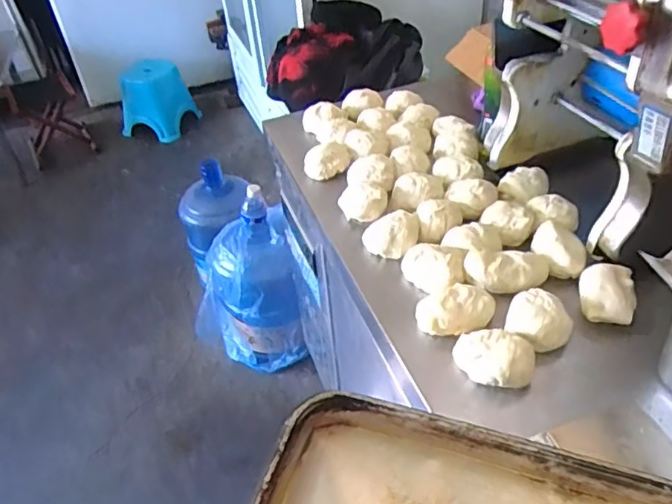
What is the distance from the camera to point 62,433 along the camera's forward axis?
1.679m

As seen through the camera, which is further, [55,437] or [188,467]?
[55,437]

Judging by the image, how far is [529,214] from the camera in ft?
2.490

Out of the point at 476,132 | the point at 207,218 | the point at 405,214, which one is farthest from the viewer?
the point at 207,218

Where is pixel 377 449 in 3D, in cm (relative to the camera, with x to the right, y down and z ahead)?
(3.1, 15.0, 43.5)

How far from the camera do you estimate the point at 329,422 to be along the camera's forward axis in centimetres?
45.2

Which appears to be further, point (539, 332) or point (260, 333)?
point (260, 333)

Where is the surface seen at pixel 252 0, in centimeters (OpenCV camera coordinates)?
(-30.6, -92.2, 209.0)

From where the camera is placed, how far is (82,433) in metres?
1.653

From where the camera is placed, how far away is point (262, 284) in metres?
1.454

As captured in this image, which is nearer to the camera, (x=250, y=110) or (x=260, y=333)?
(x=260, y=333)

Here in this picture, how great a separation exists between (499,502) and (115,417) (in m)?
1.455

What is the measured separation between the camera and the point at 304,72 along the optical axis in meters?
1.356

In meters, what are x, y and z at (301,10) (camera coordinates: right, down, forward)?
(-0.093, -0.649, 1.537)

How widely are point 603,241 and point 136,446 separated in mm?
1369

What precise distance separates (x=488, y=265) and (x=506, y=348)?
0.127 meters

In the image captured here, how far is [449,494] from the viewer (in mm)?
415

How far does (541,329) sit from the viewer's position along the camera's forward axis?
61.8 cm

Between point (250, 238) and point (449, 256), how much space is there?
854mm

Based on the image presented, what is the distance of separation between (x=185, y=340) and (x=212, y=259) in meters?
0.379

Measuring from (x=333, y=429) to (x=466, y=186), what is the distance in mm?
466

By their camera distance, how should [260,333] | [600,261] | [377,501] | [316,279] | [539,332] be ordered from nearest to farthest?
[377,501], [539,332], [600,261], [316,279], [260,333]

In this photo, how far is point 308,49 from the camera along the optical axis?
4.626ft
